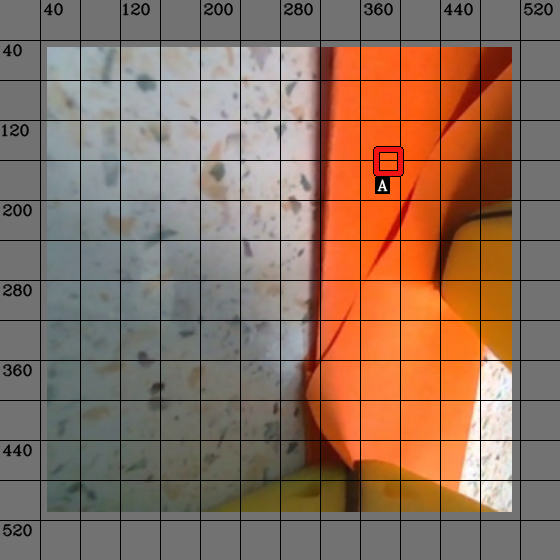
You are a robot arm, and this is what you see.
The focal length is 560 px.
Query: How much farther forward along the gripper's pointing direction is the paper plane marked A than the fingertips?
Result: 1.3 centimeters
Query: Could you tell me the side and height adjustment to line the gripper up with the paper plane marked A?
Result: 0.5 centimeters right, 5.3 centimeters up
